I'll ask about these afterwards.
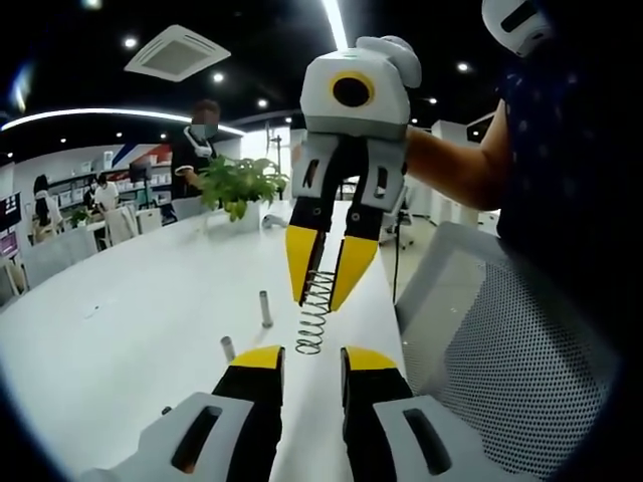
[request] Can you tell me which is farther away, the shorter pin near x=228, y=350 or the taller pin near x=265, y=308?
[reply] the taller pin
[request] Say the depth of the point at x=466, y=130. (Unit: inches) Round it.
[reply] around 138 in
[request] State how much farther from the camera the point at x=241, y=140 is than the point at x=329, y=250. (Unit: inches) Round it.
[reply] around 169 in
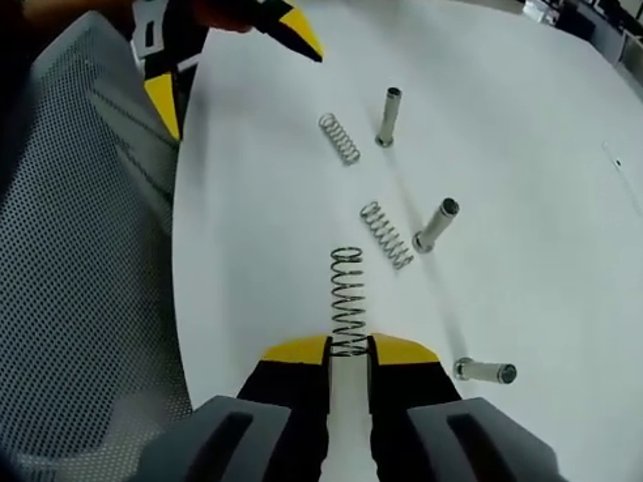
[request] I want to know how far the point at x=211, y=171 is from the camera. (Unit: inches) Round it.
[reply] around 9 in
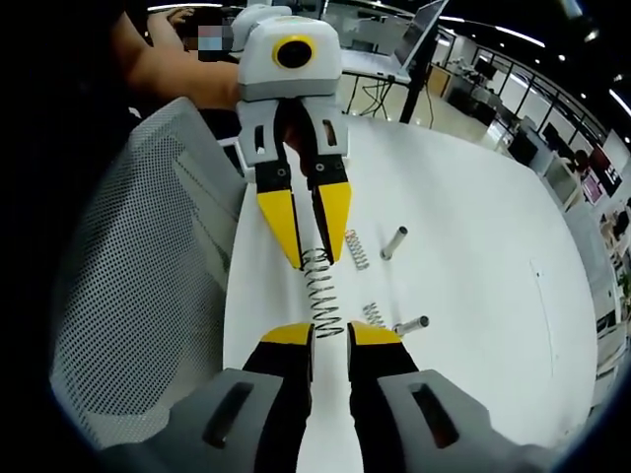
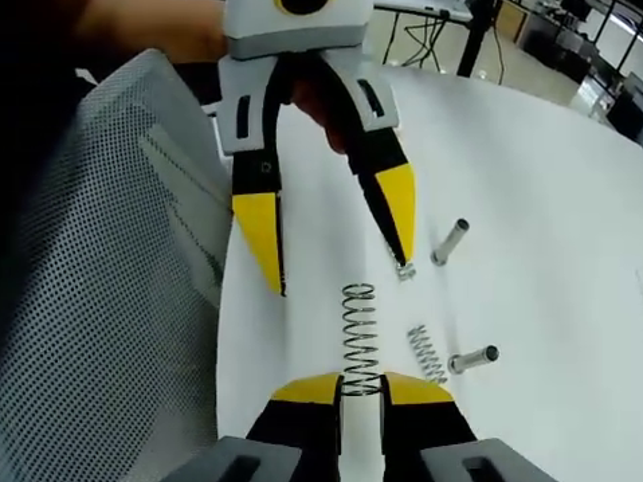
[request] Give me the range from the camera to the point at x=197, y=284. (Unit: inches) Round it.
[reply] around 10 in
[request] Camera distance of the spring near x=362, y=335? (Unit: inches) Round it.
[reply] around 8 in
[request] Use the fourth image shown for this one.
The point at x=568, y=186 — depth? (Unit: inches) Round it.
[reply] around 12 in
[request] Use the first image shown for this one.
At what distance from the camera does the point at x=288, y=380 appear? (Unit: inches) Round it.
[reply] around 8 in
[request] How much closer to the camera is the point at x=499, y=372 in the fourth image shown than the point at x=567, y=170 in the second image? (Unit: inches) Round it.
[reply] 1 in
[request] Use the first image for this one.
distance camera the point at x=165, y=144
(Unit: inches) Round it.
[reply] around 142 in
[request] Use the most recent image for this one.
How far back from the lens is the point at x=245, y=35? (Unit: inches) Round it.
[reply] around 4 in
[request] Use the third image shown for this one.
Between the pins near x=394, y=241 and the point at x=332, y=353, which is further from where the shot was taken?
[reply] the pins near x=394, y=241
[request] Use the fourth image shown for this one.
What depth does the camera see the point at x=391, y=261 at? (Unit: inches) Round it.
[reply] around 10 in
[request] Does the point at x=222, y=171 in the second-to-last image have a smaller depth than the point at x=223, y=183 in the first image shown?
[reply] yes
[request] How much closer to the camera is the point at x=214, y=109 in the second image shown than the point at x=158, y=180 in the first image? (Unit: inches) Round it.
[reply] 129 in
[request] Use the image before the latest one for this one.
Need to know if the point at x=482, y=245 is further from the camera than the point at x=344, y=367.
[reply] yes
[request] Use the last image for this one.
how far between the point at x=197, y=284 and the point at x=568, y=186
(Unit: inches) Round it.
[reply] around 20 in
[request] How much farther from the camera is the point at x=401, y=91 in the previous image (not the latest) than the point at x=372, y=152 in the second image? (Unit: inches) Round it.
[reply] 99 in
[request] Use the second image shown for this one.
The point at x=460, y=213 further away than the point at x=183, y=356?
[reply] yes
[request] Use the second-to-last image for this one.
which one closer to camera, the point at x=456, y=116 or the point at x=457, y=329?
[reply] the point at x=457, y=329
